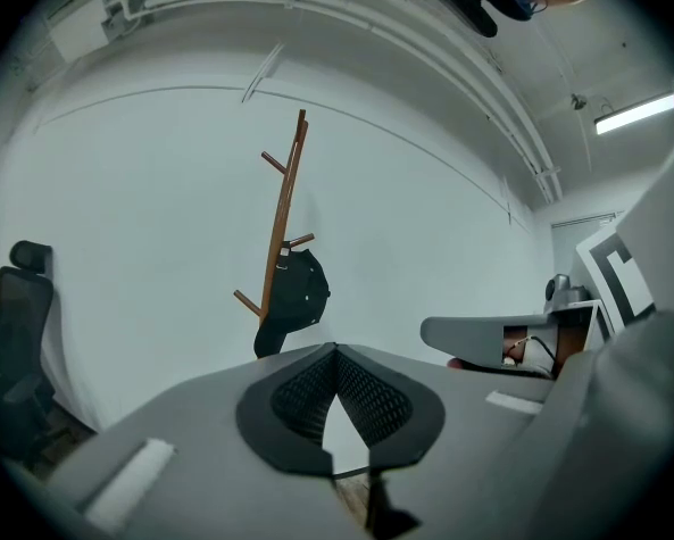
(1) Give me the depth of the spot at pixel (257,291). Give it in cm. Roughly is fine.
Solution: 56 cm
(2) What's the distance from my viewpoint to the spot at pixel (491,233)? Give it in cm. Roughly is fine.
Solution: 109 cm
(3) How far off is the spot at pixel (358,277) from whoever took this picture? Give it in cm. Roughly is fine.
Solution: 69 cm
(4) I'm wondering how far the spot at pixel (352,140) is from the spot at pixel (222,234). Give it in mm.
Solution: 715 mm
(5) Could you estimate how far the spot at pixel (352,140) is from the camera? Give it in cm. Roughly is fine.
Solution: 70 cm
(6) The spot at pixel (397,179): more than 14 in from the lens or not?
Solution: yes
